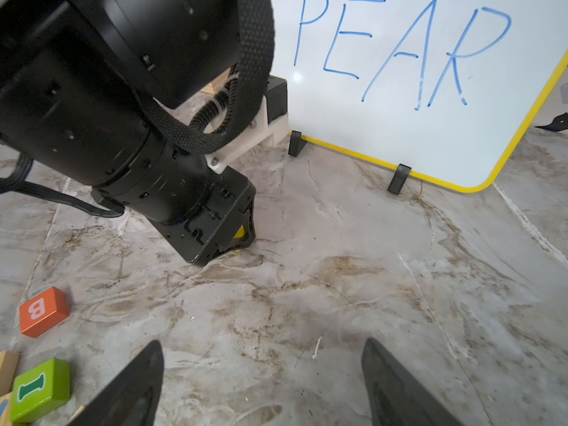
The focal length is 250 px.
the green block at column 42, row 386 up/down offset (gripper frame): 10.2 centimetres down
the green block at column 42, row 386 forward distance from tips along the gripper's axis: 4.5 centimetres
fingertip-to-green block at column 42, row 386 lateral offset: 16.5 centimetres left
